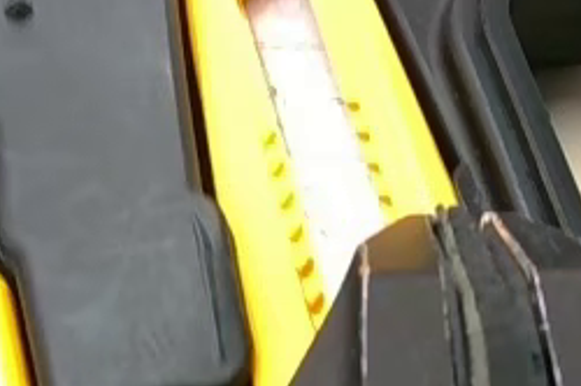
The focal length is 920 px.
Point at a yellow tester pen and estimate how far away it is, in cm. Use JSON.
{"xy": [326, 154], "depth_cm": 11.5}
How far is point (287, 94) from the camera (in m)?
0.121
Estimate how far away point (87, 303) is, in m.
0.102
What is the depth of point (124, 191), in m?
0.111
